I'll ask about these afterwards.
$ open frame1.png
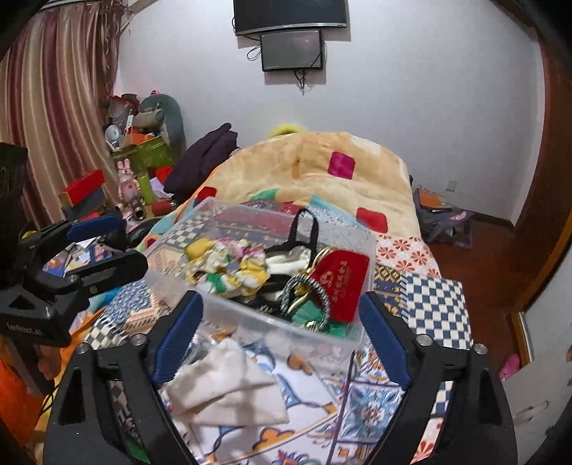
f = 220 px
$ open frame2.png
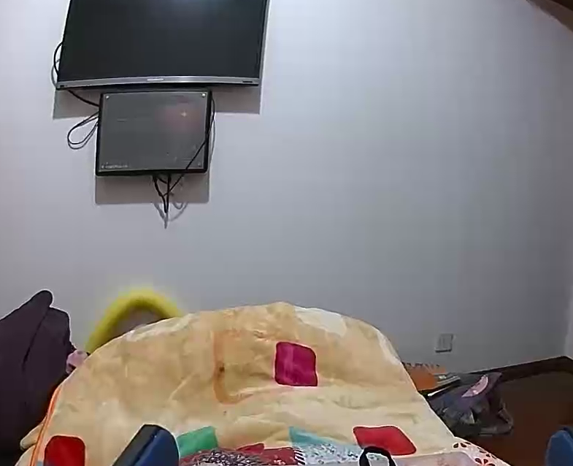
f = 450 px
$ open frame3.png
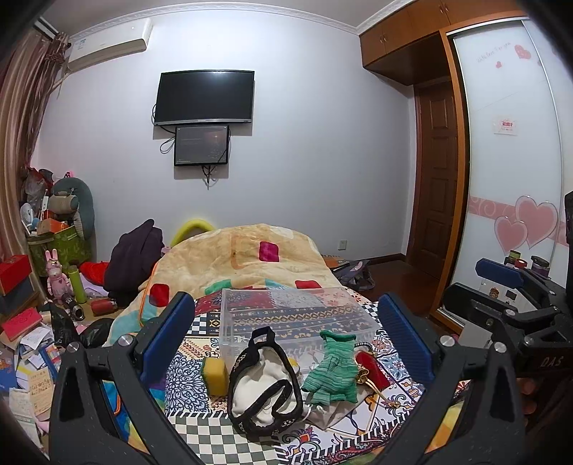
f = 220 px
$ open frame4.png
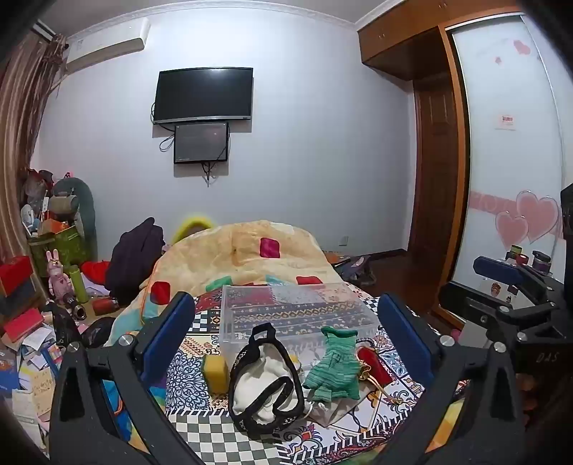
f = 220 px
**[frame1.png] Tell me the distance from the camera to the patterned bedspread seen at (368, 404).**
It's roughly 16.4 cm from the lens.

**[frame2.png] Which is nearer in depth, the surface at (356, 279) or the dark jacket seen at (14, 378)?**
The dark jacket seen at (14, 378) is closer.

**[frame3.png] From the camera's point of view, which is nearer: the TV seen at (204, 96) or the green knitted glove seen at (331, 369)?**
Going with the green knitted glove.

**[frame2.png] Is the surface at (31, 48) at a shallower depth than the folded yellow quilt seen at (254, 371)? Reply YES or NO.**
NO

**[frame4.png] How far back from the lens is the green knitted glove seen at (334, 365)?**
23.1 cm or so.

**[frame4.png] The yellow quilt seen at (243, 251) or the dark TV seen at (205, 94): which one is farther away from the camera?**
It would be the dark TV.

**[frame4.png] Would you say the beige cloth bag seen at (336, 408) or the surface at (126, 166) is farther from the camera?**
It's the surface at (126, 166).

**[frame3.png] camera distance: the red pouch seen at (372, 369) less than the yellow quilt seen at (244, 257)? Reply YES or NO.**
YES

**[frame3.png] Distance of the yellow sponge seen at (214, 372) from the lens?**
Close to 22.2 cm.

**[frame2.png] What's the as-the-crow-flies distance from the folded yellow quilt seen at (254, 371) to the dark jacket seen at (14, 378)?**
48.4 cm or so.

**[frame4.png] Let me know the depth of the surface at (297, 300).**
Maybe 46.6 cm.

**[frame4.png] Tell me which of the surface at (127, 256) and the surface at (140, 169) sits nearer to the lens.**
The surface at (127, 256).

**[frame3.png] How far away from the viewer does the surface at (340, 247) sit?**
It's roughly 204.0 cm from the lens.

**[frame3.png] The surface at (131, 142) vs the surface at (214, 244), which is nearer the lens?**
The surface at (214, 244) is closer.

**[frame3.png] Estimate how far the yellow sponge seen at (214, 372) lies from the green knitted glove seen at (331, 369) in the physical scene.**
~14.5 cm

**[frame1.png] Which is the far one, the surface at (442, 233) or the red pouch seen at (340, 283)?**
That would be the surface at (442, 233).

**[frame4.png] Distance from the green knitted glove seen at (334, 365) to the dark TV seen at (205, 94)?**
167.7 cm

